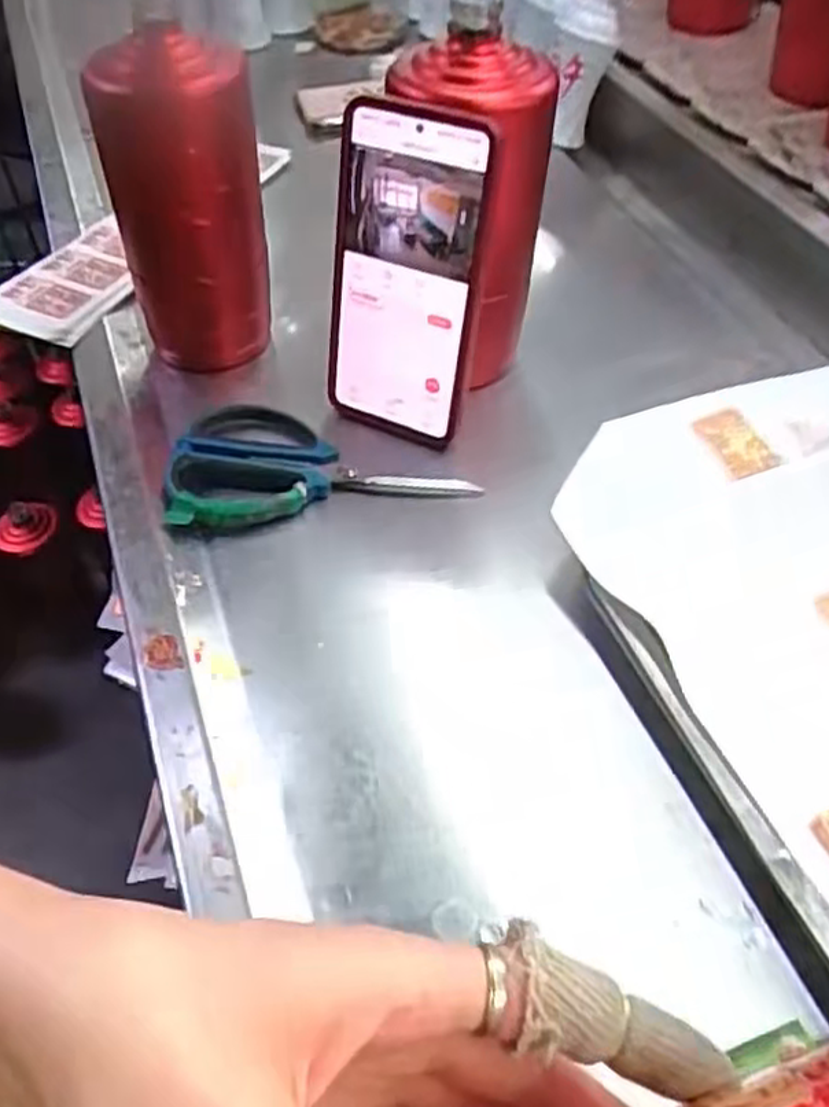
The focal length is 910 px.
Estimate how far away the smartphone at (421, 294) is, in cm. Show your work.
Edges: (423, 104), (394, 435)
Physical size across the view ≈ 17.3 cm
Size in the image = √((423 − 394)² + (435 − 104)²) = 332 px
Depth = focal length × physical size ÷ size in the image = 910 × 17.3 ÷ 332 = 47.4 cm
